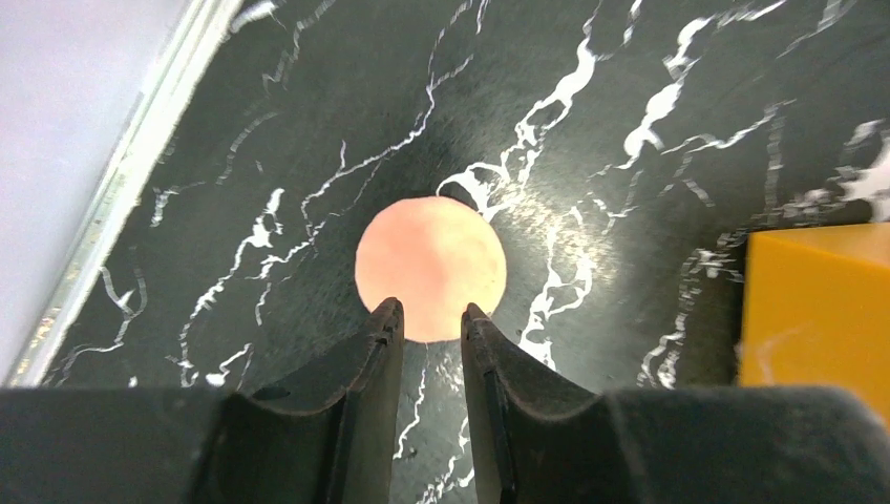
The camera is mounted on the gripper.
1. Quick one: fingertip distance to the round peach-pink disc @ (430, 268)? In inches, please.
1.3
